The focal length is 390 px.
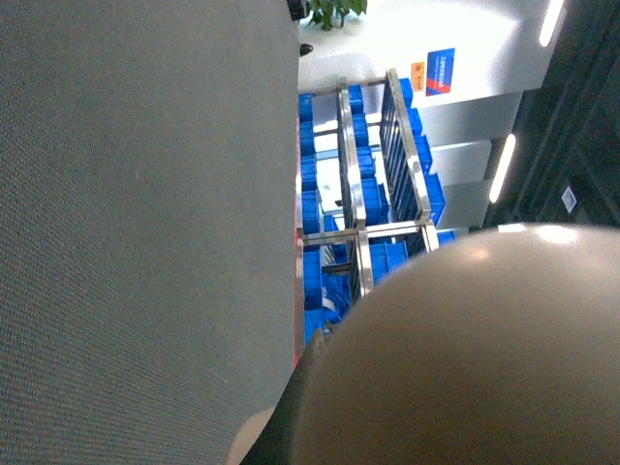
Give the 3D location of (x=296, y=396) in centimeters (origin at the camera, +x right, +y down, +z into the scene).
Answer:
(-0.5, 3.3, 8.4)

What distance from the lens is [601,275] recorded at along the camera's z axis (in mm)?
64

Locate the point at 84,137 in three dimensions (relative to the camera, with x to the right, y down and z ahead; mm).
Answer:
(-127, -57, 210)

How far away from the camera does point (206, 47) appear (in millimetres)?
424

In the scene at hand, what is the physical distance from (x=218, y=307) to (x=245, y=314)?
3.09 inches

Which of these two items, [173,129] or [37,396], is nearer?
[37,396]

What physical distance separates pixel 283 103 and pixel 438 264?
833mm

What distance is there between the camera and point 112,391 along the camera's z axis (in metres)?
0.208

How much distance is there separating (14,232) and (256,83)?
1.752ft

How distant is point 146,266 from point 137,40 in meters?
0.164

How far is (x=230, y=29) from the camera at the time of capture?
52.1cm

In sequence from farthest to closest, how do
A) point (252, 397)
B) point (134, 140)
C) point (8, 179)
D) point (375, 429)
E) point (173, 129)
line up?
point (252, 397)
point (173, 129)
point (134, 140)
point (8, 179)
point (375, 429)

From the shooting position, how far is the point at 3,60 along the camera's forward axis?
16.8 cm

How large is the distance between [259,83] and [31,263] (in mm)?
551

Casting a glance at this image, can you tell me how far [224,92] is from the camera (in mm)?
467

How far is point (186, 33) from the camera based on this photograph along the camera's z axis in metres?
0.371

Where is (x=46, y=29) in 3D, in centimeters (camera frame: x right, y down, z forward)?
(-13.7, -10.7, 19.5)

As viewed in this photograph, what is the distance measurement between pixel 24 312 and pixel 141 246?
93mm

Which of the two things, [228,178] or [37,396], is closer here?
[37,396]

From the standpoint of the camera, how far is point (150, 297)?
0.833 ft

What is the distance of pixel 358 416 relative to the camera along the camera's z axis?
67mm

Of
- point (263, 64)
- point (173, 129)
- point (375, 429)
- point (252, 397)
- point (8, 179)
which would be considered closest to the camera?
point (375, 429)

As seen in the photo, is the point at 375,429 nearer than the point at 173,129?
Yes
